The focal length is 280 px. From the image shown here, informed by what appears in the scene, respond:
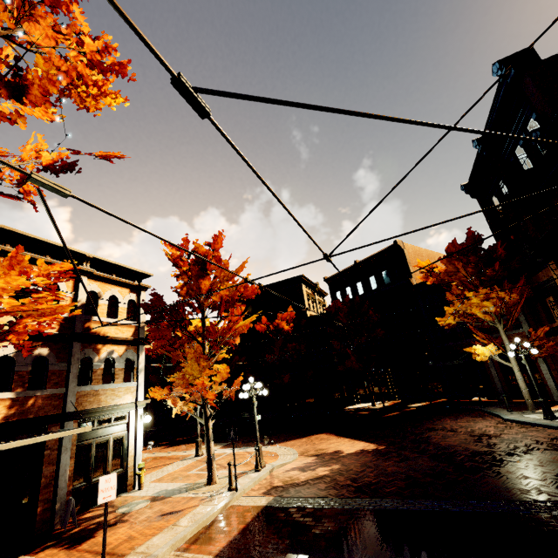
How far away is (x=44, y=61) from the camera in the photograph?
19.4 feet

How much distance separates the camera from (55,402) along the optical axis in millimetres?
10023

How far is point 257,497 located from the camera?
30.4 ft

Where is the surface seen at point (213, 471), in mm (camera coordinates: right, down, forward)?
(-2568, 7499, 10883)

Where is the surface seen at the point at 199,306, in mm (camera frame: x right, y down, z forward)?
(-3458, 1190, 12094)

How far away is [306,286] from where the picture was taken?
3678 centimetres

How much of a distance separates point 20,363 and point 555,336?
2501 centimetres

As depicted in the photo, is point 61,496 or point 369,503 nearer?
point 369,503

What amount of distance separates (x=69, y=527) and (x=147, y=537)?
3657mm

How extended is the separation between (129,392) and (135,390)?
0.33 metres

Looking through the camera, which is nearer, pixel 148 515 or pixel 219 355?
pixel 148 515

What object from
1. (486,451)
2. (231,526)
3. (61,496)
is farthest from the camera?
(486,451)

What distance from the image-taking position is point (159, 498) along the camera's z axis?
33.6ft

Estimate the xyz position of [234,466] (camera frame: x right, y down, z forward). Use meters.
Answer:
(-1.55, 6.62, 9.83)

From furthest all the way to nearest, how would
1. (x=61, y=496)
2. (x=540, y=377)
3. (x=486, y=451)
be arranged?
(x=540, y=377)
(x=486, y=451)
(x=61, y=496)

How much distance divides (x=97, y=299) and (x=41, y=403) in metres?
4.37

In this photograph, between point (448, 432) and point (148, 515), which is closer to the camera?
point (148, 515)

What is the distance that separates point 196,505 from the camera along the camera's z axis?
358 inches

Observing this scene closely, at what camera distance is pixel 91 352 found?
11523 millimetres

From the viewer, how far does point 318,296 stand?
40.8 meters

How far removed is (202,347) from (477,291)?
16.5 meters

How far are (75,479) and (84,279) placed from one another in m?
7.54

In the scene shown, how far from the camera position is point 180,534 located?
7.30 meters
